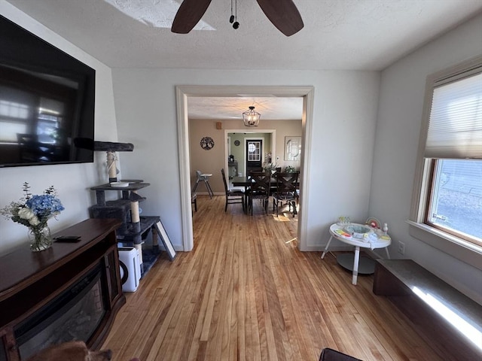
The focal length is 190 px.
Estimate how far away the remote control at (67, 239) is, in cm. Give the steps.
Edge pixels: (53, 239), (81, 239)
Actual size across the view ≈ 18.3 cm
Apparent size = 81 − 53 = 28 px
Depth = focal length × actual size / apparent size = 190 × 18.3 / 28 = 124.2 cm
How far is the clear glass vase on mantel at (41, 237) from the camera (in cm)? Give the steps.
Edge pixels: (36, 228), (41, 251)
Actual size across the view ≈ 13.9 cm
Apparent size = √((41 − 36)² + (251 − 228)²) = 24 px
Depth = focal length × actual size / apparent size = 190 × 13.9 / 24 = 110.0 cm
